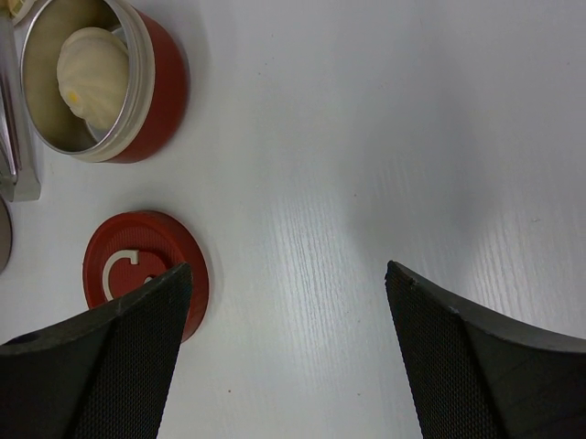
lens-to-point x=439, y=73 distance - 20.3 cm.
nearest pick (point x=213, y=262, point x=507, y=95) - Point x=507, y=95.
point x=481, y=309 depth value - 9.4 cm.
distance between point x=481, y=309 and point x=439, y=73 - 15.7 cm.
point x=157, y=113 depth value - 24.3 cm.
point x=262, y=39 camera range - 24.4 cm.
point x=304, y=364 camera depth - 24.8 cm.
